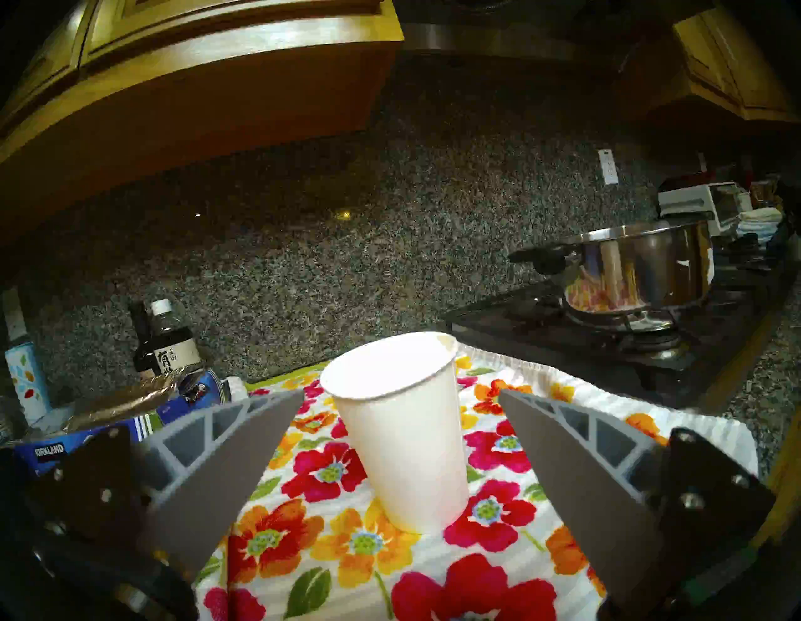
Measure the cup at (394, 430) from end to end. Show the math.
Actual size ≈ 12.4 cm
Edges: (387, 338), (402, 530)
Size in pixels = sqrt((402 - 387)^2 + (530 - 338)^2) = 193 px
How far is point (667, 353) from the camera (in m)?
0.260
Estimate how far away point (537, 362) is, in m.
0.368
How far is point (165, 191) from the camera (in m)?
0.523
